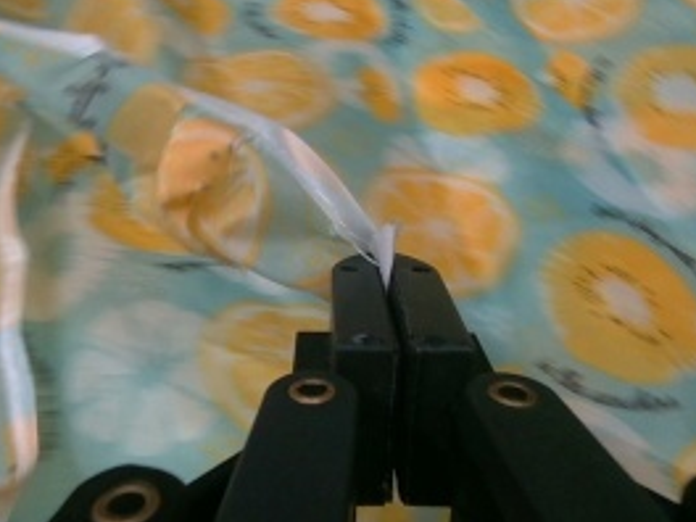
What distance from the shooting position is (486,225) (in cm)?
18.2

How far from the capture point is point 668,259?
174 mm

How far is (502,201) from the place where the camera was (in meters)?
0.185

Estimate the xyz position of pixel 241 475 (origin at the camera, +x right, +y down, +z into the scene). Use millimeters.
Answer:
(-11, 21, 56)

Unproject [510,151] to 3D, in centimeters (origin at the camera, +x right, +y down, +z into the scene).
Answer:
(5.4, -3.7, 19.6)

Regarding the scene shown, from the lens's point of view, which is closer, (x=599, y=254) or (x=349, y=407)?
(x=349, y=407)

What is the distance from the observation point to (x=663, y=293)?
169 mm

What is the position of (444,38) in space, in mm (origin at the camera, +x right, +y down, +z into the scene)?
(37, -87, 225)

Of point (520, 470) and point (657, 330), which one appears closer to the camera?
point (520, 470)

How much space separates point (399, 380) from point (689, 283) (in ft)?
0.428

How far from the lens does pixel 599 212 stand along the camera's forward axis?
0.183 m

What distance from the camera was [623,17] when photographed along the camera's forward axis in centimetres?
21.4

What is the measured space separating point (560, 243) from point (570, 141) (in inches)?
1.76

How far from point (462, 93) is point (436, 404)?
160mm

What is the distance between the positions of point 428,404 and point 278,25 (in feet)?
0.643

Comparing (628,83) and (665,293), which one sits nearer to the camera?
(665,293)

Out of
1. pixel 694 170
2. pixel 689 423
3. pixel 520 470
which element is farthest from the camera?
pixel 694 170

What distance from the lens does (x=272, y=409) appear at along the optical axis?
6.6 cm

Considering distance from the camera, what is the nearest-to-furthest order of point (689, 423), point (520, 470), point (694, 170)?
point (520, 470) → point (689, 423) → point (694, 170)

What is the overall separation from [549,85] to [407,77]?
0.170ft

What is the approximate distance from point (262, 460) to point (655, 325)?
143 millimetres

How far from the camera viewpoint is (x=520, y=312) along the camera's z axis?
0.550ft

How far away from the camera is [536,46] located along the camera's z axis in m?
0.219
